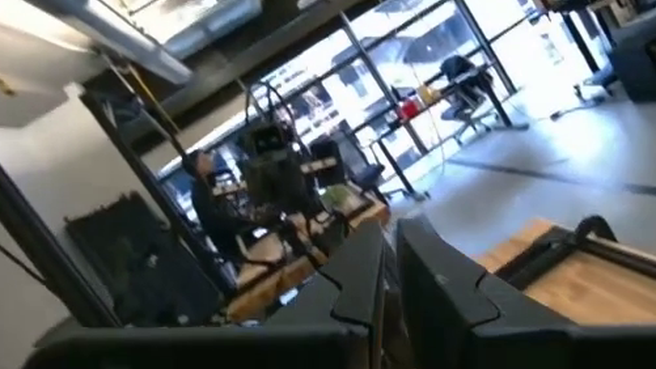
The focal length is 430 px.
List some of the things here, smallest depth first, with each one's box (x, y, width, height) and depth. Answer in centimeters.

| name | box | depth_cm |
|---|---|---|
| wooden desk | [227, 199, 163, 123] | 164.0 |
| yellow object | [418, 85, 19, 21] | 450.4 |
| red object | [398, 99, 22, 21] | 450.8 |
| black office chair | [440, 55, 55, 90] | 472.4 |

